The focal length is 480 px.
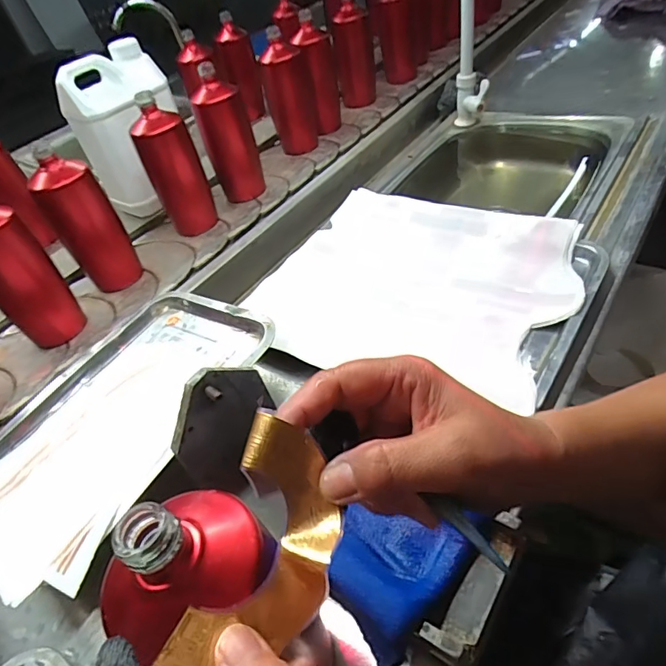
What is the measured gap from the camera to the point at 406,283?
59.6cm

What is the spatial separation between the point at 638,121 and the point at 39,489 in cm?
99.2

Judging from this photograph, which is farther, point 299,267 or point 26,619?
point 299,267

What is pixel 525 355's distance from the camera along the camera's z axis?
47.9 centimetres

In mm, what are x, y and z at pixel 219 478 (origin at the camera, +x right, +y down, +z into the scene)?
(-98, 126, 412)

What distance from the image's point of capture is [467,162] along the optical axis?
1.022 meters

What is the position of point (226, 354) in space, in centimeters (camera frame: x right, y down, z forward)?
(-11.5, 2.3, 51.3)

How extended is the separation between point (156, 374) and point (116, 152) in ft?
1.374

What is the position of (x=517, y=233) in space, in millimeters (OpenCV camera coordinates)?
(230, -124, 592)

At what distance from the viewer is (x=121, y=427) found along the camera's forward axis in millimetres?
485

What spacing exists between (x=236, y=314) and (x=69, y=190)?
29.9cm

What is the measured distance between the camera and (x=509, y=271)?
0.571 metres

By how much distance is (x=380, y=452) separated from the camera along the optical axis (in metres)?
0.196

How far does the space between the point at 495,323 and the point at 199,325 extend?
33.4 cm

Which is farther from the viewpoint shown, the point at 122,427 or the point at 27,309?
the point at 27,309

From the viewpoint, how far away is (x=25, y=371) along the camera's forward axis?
1.987 feet

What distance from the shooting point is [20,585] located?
1.177 ft

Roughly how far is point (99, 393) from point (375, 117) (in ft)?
2.624

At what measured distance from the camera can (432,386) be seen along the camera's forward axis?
0.218 meters

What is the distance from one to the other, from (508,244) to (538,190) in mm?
427

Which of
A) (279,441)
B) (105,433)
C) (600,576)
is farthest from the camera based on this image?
(105,433)

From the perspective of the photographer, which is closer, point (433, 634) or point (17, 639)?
point (433, 634)

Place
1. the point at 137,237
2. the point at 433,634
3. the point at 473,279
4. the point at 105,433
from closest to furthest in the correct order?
the point at 433,634 < the point at 105,433 < the point at 473,279 < the point at 137,237
